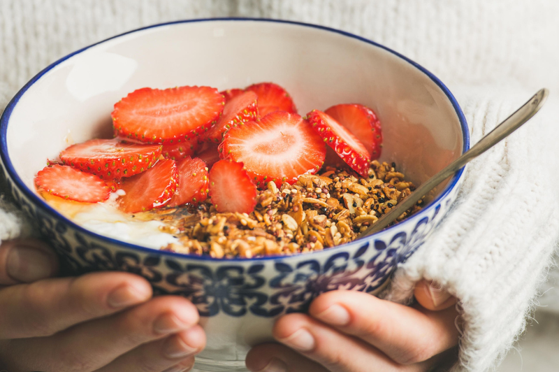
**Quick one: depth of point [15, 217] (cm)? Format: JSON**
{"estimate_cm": 22.1}

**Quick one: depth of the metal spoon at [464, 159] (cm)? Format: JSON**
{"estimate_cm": 22.1}

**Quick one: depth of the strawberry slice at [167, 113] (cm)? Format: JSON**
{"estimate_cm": 27.3}

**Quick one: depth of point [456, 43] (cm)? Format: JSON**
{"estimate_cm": 35.1}

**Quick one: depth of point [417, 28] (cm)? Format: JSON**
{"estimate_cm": 34.8}

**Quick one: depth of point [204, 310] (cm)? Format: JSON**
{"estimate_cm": 20.5}

